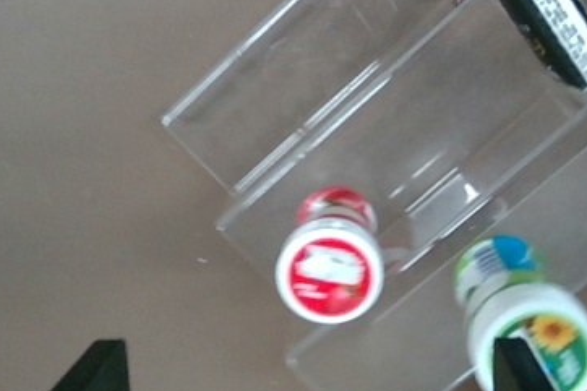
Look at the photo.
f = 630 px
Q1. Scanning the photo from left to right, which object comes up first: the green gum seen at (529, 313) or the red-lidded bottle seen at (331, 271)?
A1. the red-lidded bottle

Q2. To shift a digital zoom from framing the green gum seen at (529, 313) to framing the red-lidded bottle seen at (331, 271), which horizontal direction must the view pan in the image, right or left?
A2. left

